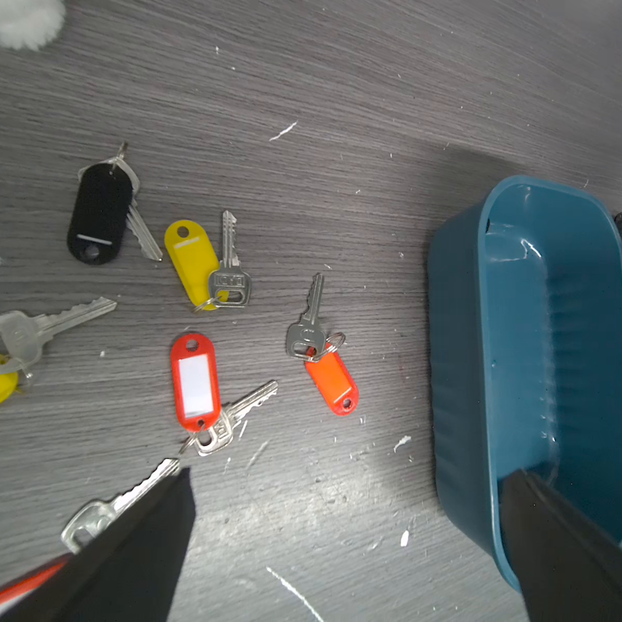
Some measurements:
how far till the fingertips are even with the silver key at (92,519)
(Unit: mm)
Answer: Approx. 41mm.
How far is the silver key at (92,519) laterally from where the fingertips are in mm?
Answer: 118mm left.
Determine the left-right offset of the black fob key at (106,191) from the fingertips. (Unit: mm)
Answer: 118mm left.
How far forward along the gripper's pointing direction does the black fob key at (106,191) sit relative to the gripper's fingertips in mm?
Answer: Approx. 117mm.
